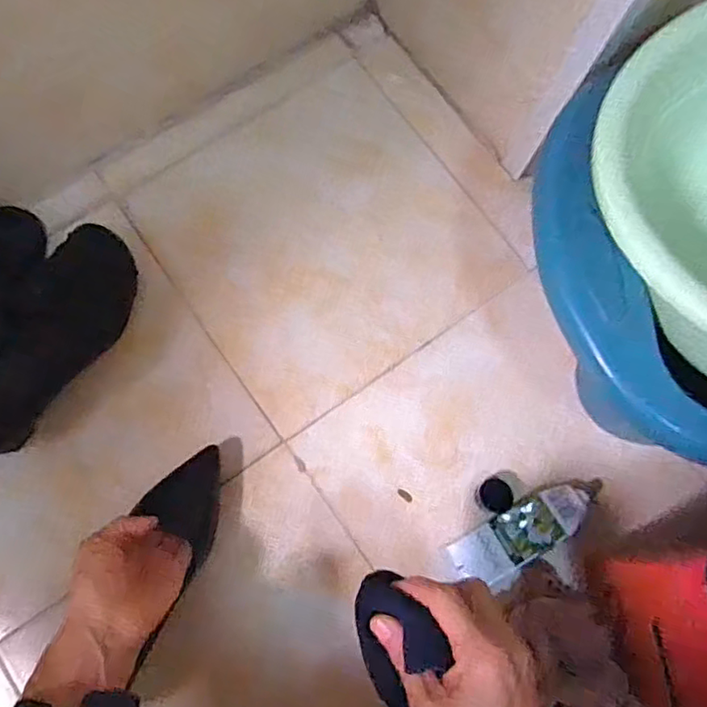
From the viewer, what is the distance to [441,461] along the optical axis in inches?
21.95

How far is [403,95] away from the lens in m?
0.660

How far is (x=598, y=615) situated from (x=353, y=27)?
2.076ft

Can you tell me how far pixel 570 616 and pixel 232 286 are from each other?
422mm

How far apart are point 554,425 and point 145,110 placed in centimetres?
49.4

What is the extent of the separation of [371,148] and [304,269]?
0.152m

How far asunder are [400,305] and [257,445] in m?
0.194

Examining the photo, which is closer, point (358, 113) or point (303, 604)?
point (303, 604)

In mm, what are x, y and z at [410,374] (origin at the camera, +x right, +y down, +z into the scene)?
(52, 22, 575)

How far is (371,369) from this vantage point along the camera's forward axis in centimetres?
57.3

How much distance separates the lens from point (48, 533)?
1.688 ft

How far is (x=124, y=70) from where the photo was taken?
535 millimetres

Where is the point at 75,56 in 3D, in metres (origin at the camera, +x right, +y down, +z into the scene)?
(-0.227, -0.240, 0.492)

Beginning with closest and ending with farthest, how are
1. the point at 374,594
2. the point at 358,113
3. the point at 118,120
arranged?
the point at 374,594 < the point at 118,120 < the point at 358,113

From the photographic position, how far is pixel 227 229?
59.8cm

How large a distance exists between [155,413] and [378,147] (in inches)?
13.92

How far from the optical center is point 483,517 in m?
0.540

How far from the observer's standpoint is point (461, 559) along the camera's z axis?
0.527 m

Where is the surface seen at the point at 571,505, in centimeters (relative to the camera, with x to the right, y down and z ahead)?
(19.1, 13.6, 53.5)

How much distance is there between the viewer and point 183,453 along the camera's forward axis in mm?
541

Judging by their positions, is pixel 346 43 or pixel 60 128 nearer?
pixel 60 128

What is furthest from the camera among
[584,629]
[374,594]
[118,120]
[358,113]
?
[358,113]

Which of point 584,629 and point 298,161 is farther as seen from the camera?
point 298,161
